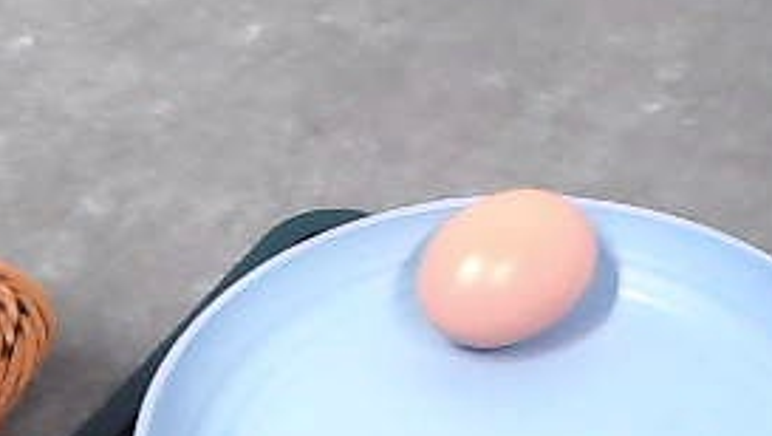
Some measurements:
Q1. Grasp planning: width of the egg seen at (507, 270)? Use centimetres. Leave out the unit.
A1. 5.4

Q2. Tell me how far into the scene the egg seen at (507, 270) sits, measured from the camera. Use centimetres. Leave out the unit.
A2. 36.1

